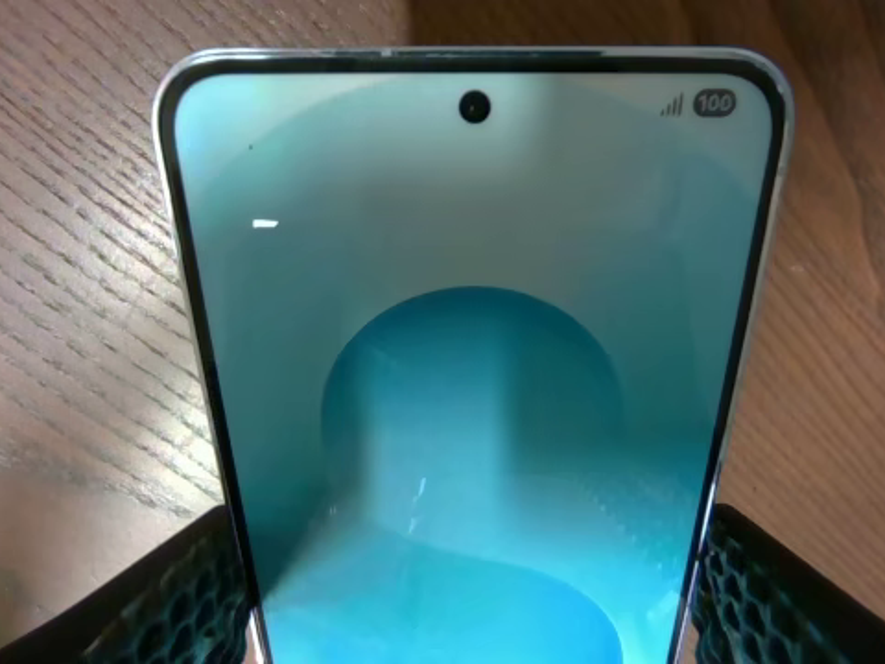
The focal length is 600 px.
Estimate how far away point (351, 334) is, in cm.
7.4
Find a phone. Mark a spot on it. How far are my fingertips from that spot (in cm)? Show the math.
Where the fingertips would meet: pixel (453, 545), depth ≈ 9.5 cm
Phone: pixel (474, 218), depth ≈ 6.8 cm
Ahead = object depth - fingertip depth = 6.8 - 9.5 = -2.7 cm
Right of the fingertips ≈ 0.3 cm
Down from the fingertips ≈ -4.7 cm
Total distance = √(ahead² + right² + down²) = √((-2.7)² + 0.3² + (-4.7)²) = 5.4 cm
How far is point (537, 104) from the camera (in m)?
0.06
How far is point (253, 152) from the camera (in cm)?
6.5
